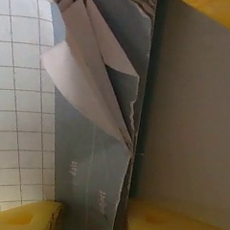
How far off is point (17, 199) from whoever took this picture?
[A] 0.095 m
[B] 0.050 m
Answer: A
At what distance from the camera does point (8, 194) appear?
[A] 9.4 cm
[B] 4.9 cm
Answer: A
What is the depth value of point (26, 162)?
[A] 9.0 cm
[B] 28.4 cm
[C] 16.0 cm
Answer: A
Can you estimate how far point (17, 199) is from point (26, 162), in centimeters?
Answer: 1.2 cm.
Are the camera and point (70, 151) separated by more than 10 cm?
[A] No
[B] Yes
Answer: A
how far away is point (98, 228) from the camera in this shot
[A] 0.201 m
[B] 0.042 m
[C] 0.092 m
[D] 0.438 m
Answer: C
